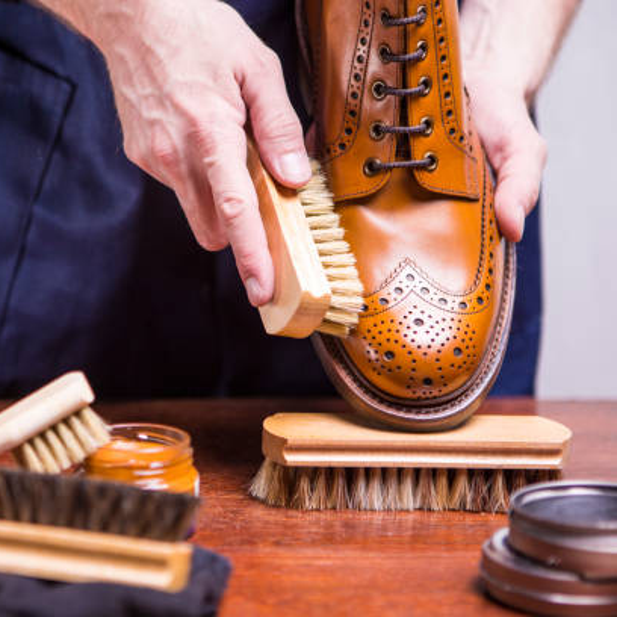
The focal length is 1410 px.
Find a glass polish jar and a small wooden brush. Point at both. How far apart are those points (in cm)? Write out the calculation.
Glass polish jar: pixel (147, 458), depth ≈ 76.3 cm
Small wooden brush: pixel (18, 427), depth ≈ 74.0 cm
Offset across the image ≈ 7.0 cm
Depth offset = 76.3 - 74.0 = 2.3 cm
Straight-line distance = √(offset across the image² + depth offset²) = √(7.0² + 2.3²) = 7.4 cm
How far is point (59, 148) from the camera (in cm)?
108.8
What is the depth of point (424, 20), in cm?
87.5
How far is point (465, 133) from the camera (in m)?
0.89
